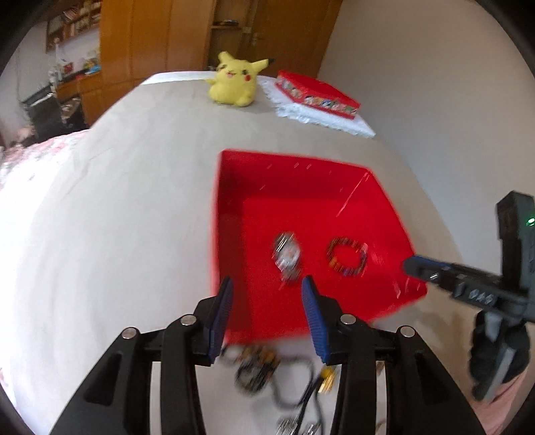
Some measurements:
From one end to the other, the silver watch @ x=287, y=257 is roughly 5.8 centimetres.
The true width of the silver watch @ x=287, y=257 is 3.3 centimetres.
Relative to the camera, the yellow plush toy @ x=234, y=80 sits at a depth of 41.2 centimetres.
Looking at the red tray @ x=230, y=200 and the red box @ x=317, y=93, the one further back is the red box.
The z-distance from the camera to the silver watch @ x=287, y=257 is 23.8 centimetres.
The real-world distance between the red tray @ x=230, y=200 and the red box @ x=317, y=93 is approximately 46.6 centimetres.
